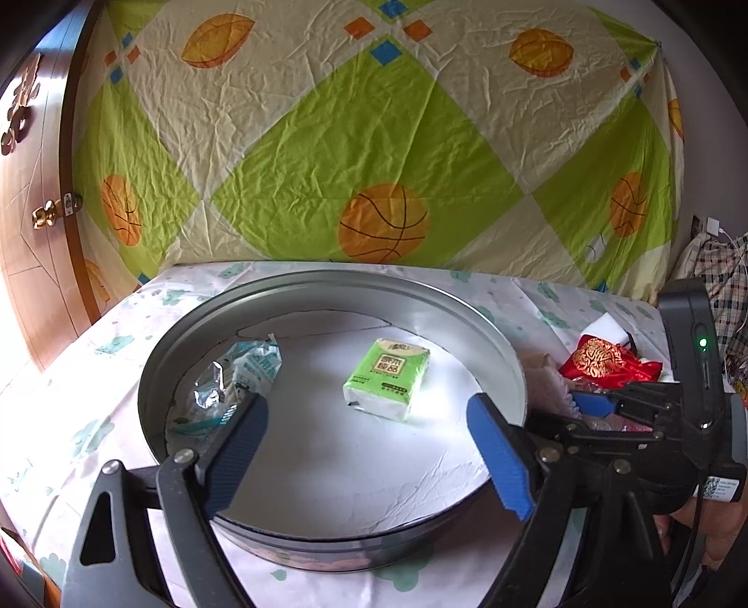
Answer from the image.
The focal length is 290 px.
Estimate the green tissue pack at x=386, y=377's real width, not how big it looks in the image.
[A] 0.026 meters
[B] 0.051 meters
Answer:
[B]
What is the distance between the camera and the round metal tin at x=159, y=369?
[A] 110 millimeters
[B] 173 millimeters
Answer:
[B]
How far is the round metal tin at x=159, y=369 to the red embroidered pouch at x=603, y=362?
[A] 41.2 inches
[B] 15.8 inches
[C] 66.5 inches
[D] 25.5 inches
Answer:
[B]
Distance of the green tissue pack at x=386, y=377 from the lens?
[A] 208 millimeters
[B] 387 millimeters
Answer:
[A]
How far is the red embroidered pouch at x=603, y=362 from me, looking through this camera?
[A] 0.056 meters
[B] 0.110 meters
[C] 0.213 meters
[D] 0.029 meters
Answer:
[C]
